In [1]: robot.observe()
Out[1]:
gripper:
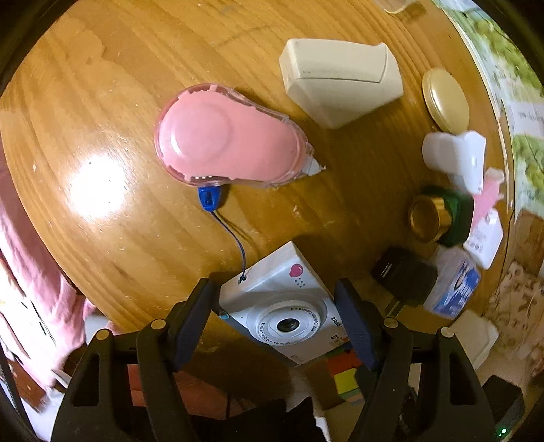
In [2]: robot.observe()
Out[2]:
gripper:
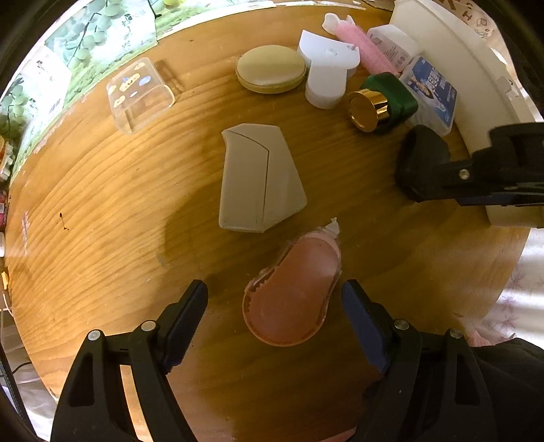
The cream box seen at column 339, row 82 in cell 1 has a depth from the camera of 7.1 cm.
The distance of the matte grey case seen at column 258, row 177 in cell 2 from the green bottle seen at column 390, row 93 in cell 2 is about 10.5 cm.
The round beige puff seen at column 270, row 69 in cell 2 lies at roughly 12.0 cm from the camera.
